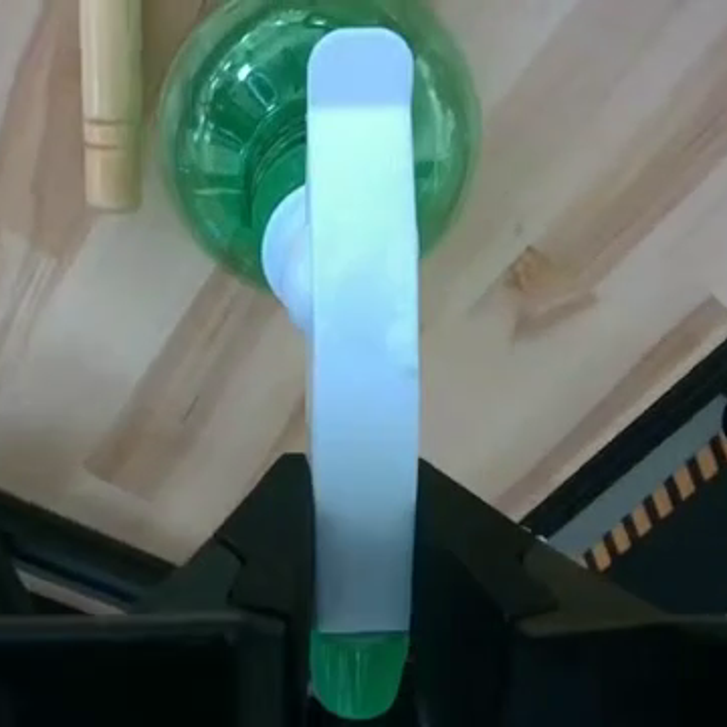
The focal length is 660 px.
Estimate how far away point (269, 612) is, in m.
0.059
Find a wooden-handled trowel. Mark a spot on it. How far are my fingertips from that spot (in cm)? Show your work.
Where the fingertips would meet: at (355, 484), depth ≈ 11.0 cm
Wooden-handled trowel: at (114, 101), depth ≈ 19.3 cm
Forward = object depth - fingertip depth = 19.3 - 11.0 = 8.3 cm
Right of the fingertips ≈ -6.4 cm
Down from the fingertips ≈ -9.8 cm
Total distance = √(forward² + right² + down²) = √(8.3² + (-6.4)² + (-9.8)²) = 14.3 cm
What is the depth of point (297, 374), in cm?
26.3
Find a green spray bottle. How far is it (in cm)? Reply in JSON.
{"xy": [322, 122], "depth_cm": 8.9}
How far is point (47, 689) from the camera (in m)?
0.037
